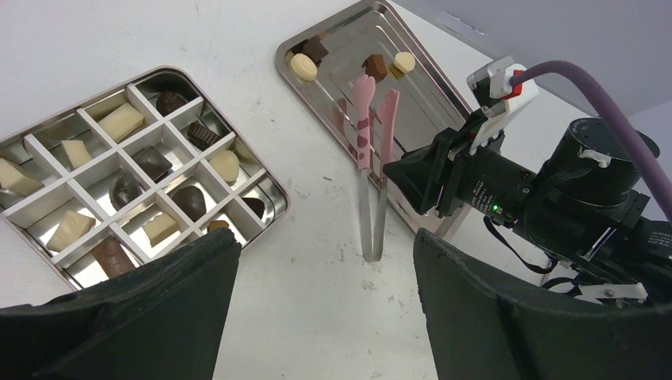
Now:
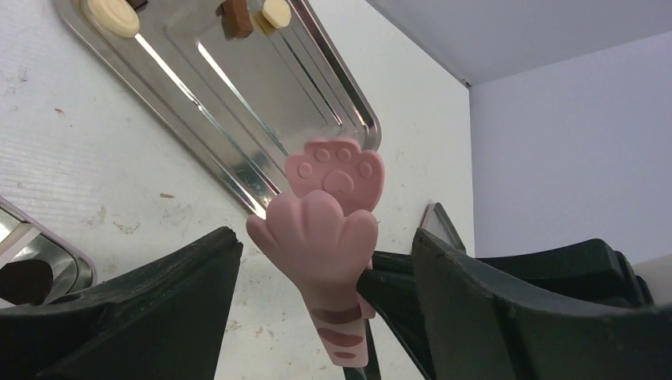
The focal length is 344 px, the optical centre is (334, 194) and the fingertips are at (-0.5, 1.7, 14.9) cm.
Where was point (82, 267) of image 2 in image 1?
[286, 209]
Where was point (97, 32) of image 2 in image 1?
[294, 78]
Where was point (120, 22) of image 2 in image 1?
[307, 71]
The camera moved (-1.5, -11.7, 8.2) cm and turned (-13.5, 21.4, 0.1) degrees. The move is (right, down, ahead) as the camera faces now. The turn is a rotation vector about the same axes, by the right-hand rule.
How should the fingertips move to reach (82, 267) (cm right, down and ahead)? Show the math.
Same point in image 1: (286, 209)
Lens distortion: small
Without the rotation = (286, 209) rotated by (13.5, -21.4, -0.1) degrees = (137, 123)
Disparity in y = 123 - 267 = -144 px
Pixels from centre = 123 - 194 = -71 px
Depth = (focal length * move down - pixels from centre * move ahead) / disparity = (344 * (-11.7) - (-71) * 8.2) / (-144) = (-4024.8 - (-582.2)) / (-144) = -3442.6 / (-144) = 23.9 cm
Right of the camera ~ -17.8 cm
Down from the camera ~ 5.1 cm
Offset = (right, down, depth) - fingertips = (-17.8, 5.1, 23.9) - (-0.5, 1.7, 14.9) = (-17.3, 3.4, 9.0) cm
Would closing now pinch that exact spot? no
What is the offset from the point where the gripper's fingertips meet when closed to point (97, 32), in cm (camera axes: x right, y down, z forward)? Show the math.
Same point in image 1: (294, 78)
Lens distortion: small
Without the rotation = (294, 78) rotated by (13.5, -21.4, -0.1) degrees = (134, -47)
Disparity in y = -47 - 32 = -79 px
Pixels from centre = -47 - 194 = -241 px
Depth = (focal length * move down - pixels from centre * move ahead) / disparity = (344 * (-11.7) - (-241) * 8.2) / (-79) = (-4024.8 - (-1976.2)) / (-79) = -2048.6 / (-79) = 25.9 cm
Right of the camera ~ -18.2 cm
Down from the camera ~ -12.4 cm
Offset = (right, down, depth) - fingertips = (-18.2, -12.4, 25.9) - (-0.5, 1.7, 14.9) = (-17.7, -14.1, 11.0) cm
Would closing now pinch that exact spot? no
